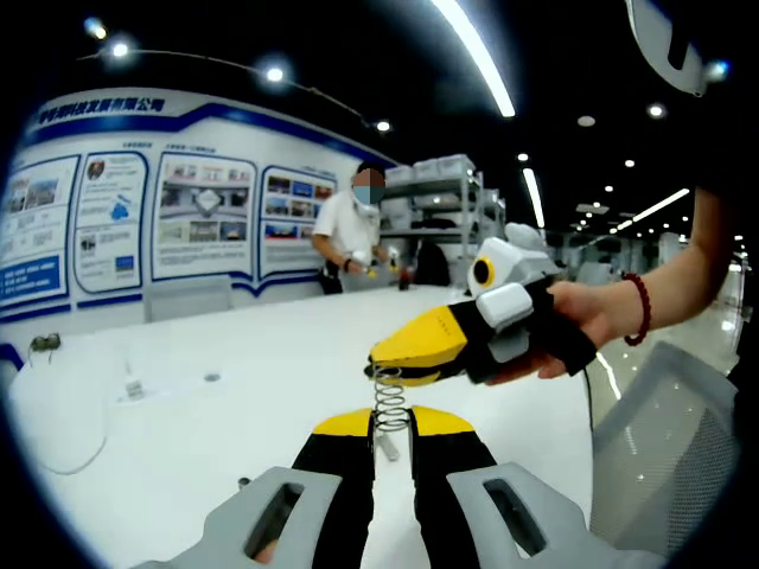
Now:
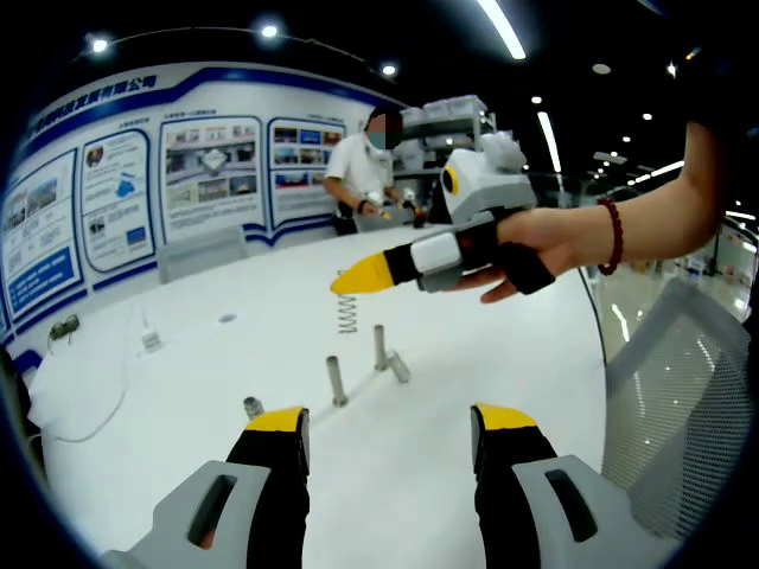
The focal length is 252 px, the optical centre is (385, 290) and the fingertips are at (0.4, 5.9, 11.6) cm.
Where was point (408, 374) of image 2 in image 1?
[397, 453]
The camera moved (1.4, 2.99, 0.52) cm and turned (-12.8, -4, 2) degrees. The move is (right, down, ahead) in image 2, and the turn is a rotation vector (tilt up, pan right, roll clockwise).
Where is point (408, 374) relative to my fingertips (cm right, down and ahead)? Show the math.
In image 1: (397, 453)
Lens distortion: too large to triangulate
Depth by eye ≈ 27.6 cm
Right of the camera ≈ 2.6 cm
Down from the camera ≈ 9.6 cm
Offset = (right, down, depth) - fingertips = (2.6, 9.6, 27.6) - (0.4, 5.9, 11.6) = (2.2, 3.7, 16.0) cm
Would the fingertips close on that exact spot? no
